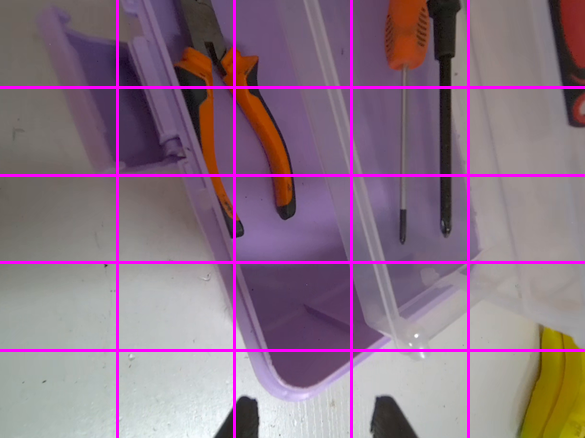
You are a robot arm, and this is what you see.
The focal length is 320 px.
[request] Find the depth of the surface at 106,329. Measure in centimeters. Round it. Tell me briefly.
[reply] Depth: 17 cm.
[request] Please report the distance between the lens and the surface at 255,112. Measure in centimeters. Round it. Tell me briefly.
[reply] Maybe 20 cm.
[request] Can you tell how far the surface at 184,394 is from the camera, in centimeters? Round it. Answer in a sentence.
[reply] It's roughly 18 cm from the lens.
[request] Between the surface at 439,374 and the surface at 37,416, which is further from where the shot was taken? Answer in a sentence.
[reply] The farther one is the surface at 439,374.
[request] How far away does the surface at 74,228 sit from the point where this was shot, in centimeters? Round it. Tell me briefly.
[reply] Maybe 16 cm.
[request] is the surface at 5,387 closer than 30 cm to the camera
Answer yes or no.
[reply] yes
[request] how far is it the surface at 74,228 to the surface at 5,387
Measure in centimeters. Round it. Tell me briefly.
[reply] ~7 cm
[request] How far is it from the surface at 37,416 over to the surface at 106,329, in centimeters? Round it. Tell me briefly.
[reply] ~4 cm
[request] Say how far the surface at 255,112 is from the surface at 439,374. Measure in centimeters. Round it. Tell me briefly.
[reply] 28 cm
